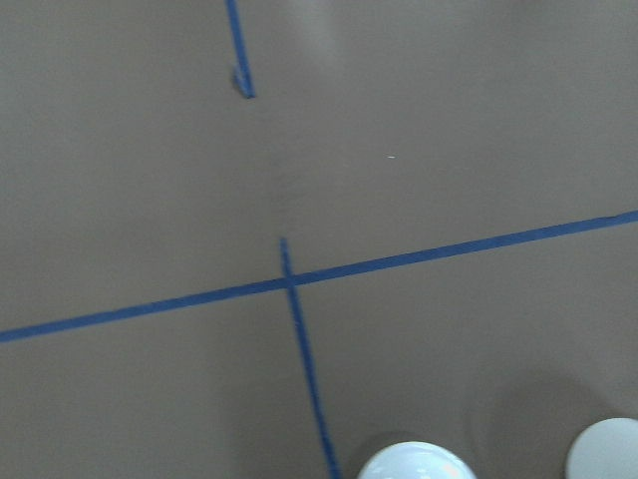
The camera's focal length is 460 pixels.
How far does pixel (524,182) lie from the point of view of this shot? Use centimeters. 42.6 cm
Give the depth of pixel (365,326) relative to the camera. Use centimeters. 41.4 cm
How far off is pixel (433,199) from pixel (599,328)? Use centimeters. 18.5 cm
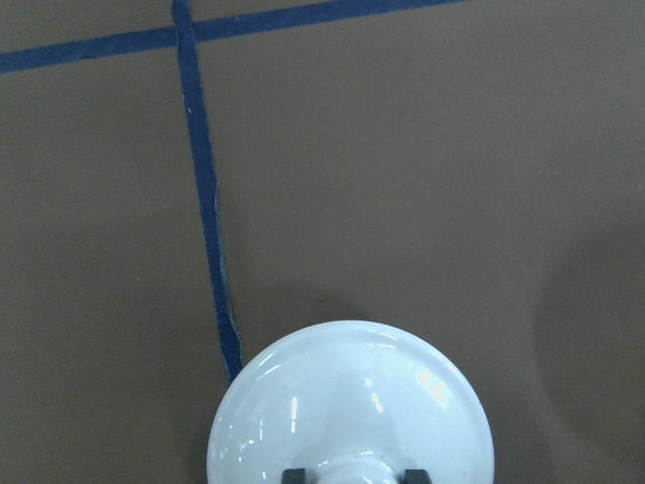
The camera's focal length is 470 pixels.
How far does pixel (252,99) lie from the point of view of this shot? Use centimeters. 22.0 cm
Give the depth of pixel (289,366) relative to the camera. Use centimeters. 18.6 cm
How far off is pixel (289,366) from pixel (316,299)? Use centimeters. 3.9 cm
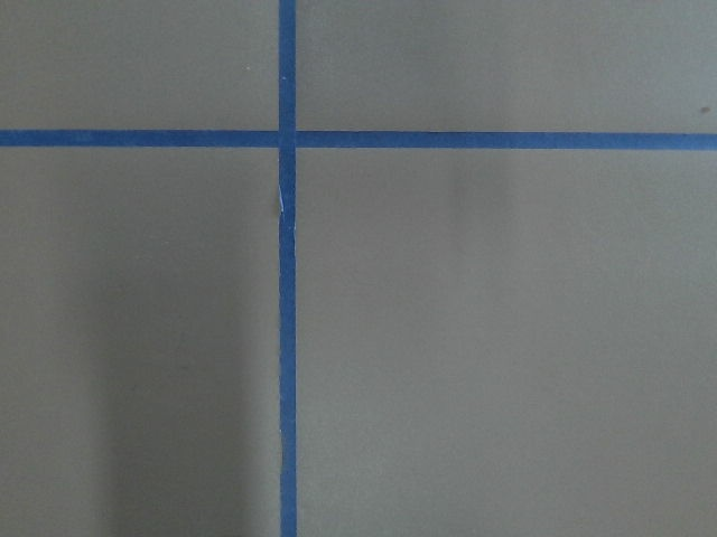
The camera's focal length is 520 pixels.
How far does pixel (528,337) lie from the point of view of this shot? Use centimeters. 32.7 cm
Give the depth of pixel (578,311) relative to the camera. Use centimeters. 32.8 cm
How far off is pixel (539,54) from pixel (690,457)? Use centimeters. 27.7 cm
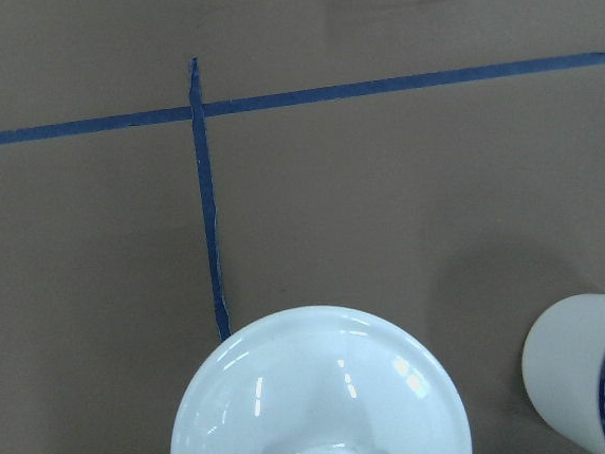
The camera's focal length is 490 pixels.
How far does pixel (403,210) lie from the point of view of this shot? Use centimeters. 34.8 cm
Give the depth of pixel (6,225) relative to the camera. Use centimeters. 34.2 cm
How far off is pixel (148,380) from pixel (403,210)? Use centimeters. 21.2 cm
